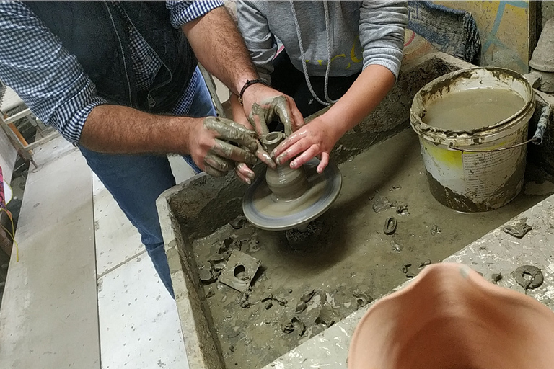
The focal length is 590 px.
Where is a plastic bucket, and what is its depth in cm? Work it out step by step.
Pixel: (477, 148)
Edge pixels: (472, 211), (476, 68)
Apparent size = √((476 - 472)² + (211 - 68)²) = 143 px
True size ≈ 34.3 cm
Distance from the camera = focal length · true size / apparent size = 590 · 34.3 / 143 = 141.5 cm
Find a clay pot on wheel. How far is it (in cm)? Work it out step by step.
Pixel: (283, 173)
Edge pixels: (268, 133), (293, 199)
Apparent size = √((293 - 268)² + (199 - 133)²) = 71 px
True size ≈ 16.8 cm
Distance from the camera = focal length · true size / apparent size = 590 · 16.8 / 71 = 139.6 cm
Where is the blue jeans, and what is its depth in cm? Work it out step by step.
Pixel: (146, 185)
Edge pixels: (165, 287), (198, 70)
Apparent size = √((198 - 165)² + (287 - 70)²) = 219 px
True size ≈ 61.0 cm
Distance from the camera = focal length · true size / apparent size = 590 · 61.0 / 219 = 164.3 cm
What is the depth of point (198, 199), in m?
1.596
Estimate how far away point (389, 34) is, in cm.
150.4
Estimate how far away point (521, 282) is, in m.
1.002
